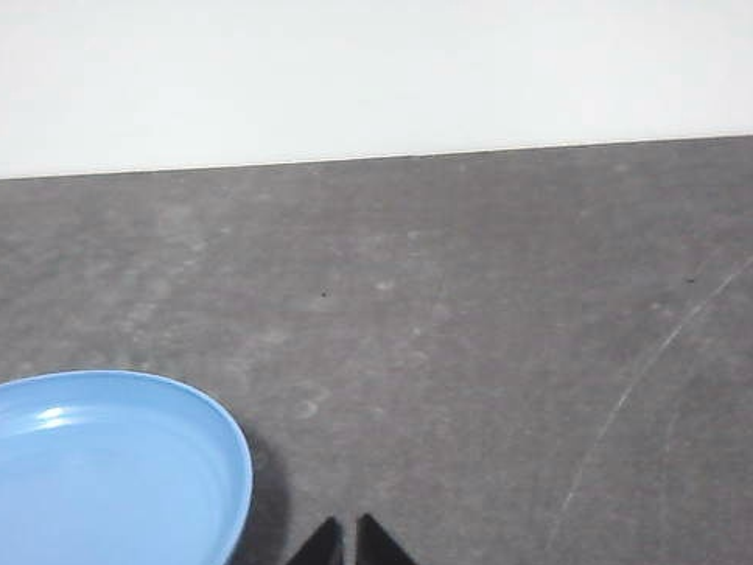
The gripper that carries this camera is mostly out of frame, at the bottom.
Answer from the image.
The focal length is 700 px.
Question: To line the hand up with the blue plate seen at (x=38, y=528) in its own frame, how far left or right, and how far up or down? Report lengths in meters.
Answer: left: 0.131 m, down: 0.098 m

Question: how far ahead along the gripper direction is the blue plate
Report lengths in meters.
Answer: 0.150 m

